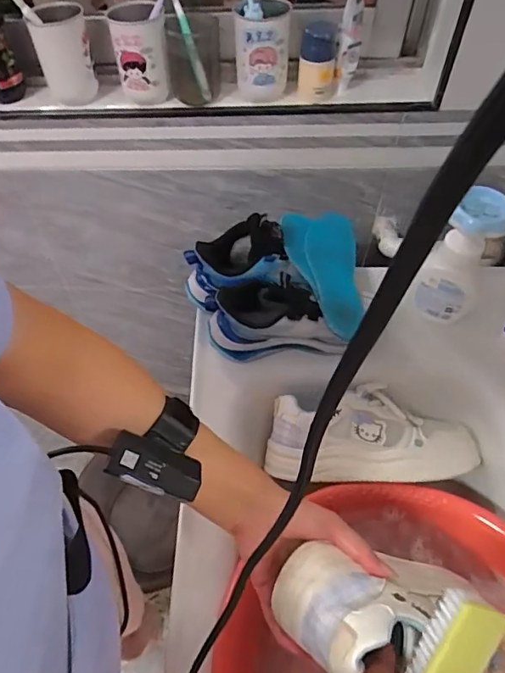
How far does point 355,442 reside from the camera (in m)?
0.59

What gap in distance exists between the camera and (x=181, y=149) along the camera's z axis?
75.3cm

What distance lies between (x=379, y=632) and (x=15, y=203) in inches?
32.66

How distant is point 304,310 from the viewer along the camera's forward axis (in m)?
0.60

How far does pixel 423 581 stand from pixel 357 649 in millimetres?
151

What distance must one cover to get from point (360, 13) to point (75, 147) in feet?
1.51

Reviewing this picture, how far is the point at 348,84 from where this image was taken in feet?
2.43

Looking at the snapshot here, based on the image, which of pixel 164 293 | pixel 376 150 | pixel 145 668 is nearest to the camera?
pixel 376 150

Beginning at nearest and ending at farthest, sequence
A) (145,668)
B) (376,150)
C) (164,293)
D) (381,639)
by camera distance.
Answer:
1. (381,639)
2. (376,150)
3. (164,293)
4. (145,668)

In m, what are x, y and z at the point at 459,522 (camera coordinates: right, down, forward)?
(0.226, 0.203, 0.571)

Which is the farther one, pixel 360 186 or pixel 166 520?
pixel 166 520

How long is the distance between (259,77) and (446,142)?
30.8cm

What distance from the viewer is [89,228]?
2.904 feet

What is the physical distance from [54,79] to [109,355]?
1.689 ft

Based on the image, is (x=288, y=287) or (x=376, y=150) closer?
(x=288, y=287)

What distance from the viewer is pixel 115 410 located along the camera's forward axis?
15.54 inches

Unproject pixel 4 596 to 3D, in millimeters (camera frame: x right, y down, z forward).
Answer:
(-126, 132, 256)

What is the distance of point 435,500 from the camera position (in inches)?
22.99

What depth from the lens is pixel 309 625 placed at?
0.39 meters

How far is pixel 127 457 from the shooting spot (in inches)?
14.41

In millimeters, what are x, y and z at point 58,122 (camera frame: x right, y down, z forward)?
(-297, -329, 725)

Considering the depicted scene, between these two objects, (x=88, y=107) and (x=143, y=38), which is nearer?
(x=143, y=38)

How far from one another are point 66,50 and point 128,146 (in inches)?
6.02
